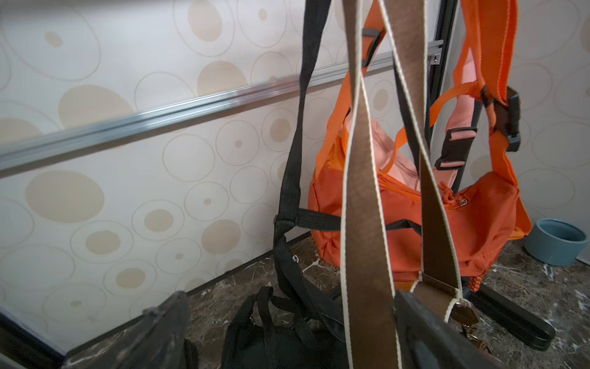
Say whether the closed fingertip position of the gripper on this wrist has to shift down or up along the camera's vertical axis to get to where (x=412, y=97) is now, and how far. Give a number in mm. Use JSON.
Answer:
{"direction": "up", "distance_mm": 106}

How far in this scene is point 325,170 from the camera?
0.293 meters

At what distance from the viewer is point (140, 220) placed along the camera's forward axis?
0.462 meters

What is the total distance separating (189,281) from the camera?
576 millimetres

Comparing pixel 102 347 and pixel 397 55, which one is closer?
pixel 397 55

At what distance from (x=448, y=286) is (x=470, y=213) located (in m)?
0.128

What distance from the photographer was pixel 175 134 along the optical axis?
0.426 meters

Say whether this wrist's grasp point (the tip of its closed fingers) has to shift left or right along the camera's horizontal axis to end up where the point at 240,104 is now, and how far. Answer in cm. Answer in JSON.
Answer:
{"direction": "left", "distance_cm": 10.9}

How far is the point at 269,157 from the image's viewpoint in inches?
21.47

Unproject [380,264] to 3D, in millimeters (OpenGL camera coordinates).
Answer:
(56, -49, -133)

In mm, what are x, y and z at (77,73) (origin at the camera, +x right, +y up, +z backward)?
(-344, 166, -329)

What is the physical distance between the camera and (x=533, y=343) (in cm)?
35.5

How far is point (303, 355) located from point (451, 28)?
859 mm

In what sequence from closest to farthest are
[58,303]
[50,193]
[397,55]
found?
[397,55] → [50,193] → [58,303]

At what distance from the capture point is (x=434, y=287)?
218 millimetres

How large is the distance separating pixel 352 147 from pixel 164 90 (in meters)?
0.411

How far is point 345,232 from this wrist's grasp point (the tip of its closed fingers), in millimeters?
50

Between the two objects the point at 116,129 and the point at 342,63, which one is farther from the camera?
the point at 342,63

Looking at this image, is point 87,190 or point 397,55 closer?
point 397,55

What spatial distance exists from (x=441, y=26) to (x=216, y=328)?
958 mm

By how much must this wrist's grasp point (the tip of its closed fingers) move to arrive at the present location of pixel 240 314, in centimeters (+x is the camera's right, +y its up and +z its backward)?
(-10.5, -19.6, -32.0)

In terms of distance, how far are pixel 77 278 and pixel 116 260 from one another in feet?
0.244

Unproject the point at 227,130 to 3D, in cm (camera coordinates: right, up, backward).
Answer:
(-14.8, 11.4, -47.1)

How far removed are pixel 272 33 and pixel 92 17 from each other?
29.2 centimetres

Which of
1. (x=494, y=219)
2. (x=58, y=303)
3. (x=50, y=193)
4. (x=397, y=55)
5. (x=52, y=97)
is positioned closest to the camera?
(x=397, y=55)

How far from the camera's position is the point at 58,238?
405 millimetres

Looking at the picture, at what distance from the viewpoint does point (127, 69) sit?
1.160ft
